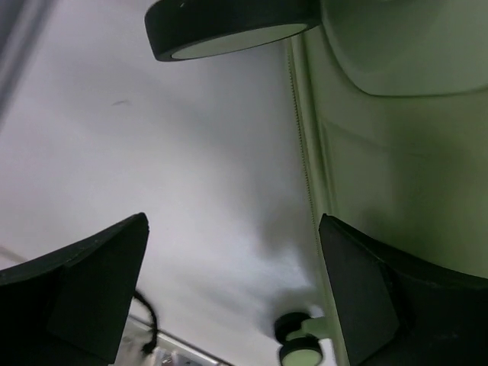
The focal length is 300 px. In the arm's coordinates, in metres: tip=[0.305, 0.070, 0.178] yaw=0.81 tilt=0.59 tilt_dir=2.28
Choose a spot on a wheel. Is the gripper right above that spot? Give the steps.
Wheel: at (229, 27)
Going straight down, the gripper lands at: (227, 155)
Gap right in the picture ≈ -0.001 m
Gap up in the picture ≈ 0.083 m
Picture right, in the arm's axes = (cos(yaw), sin(yaw)) = (cos(0.81), sin(0.81)) = (0.689, 0.724)
Picture up, in the arm's axes = (-sin(yaw), cos(yaw)) = (-0.724, 0.689)
Move = gap right × picture right + gap up × picture up = -0.001 × (0.689, 0.724) + 0.083 × (-0.724, 0.689) = (-0.061, 0.056) m
Target = tip + move = (0.305, 0.070) + (-0.061, 0.056) = (0.244, 0.126) m
Distance to move = √((-0.061)² + 0.056²) = 0.083 m
Lined up (within 0.02 m)? 0.083 ≥ 0.02, so no
